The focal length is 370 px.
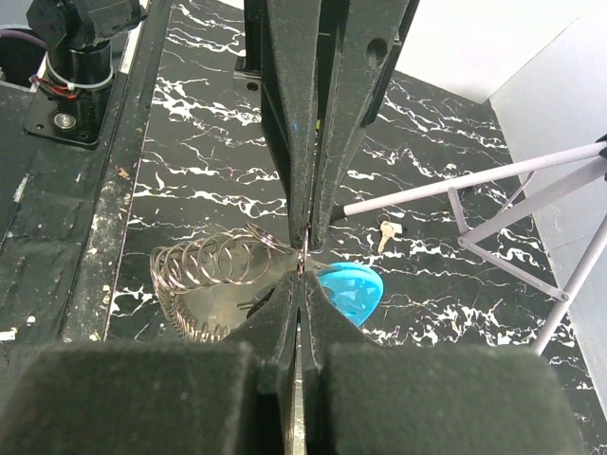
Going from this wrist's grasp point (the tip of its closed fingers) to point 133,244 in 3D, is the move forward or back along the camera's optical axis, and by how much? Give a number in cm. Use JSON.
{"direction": "forward", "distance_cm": 23.1}

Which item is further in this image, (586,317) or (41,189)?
(586,317)

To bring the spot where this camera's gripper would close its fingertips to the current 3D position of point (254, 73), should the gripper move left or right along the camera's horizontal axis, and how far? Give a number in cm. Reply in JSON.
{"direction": "left", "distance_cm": 2.3}

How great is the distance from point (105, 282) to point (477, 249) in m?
0.464

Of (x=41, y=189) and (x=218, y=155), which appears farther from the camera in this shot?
(x=218, y=155)

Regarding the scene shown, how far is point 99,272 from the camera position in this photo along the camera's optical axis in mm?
365

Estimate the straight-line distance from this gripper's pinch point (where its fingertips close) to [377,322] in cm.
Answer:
34.1

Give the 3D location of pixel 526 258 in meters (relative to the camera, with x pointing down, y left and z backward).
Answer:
(0.048, -0.396, -0.656)

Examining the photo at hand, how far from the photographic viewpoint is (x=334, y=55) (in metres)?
0.143

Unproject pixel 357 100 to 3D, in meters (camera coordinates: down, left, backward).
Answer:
(-0.049, -0.020, -0.139)

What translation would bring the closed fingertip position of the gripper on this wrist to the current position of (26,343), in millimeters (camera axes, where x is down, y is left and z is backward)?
(75, 233, -161)

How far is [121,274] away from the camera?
363 mm

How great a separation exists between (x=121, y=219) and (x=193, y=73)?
0.240 metres

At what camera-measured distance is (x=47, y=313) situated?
0.327m

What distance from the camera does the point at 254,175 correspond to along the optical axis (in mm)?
483

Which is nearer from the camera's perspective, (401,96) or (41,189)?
(41,189)

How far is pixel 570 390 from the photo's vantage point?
0.559 metres

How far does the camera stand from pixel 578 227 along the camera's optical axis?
0.653 meters

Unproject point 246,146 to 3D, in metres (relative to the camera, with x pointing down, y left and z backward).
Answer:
(-0.114, 0.077, -0.498)

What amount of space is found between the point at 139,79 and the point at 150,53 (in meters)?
0.050

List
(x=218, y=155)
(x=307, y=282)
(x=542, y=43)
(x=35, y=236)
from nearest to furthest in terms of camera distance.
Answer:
(x=307, y=282)
(x=35, y=236)
(x=218, y=155)
(x=542, y=43)

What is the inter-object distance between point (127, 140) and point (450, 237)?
484mm

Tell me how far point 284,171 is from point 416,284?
400 millimetres

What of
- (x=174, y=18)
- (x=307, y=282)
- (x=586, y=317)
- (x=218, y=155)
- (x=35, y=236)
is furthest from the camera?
(x=586, y=317)

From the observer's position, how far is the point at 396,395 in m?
0.030

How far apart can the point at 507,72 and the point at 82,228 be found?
884mm

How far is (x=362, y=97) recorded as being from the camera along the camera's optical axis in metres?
0.138
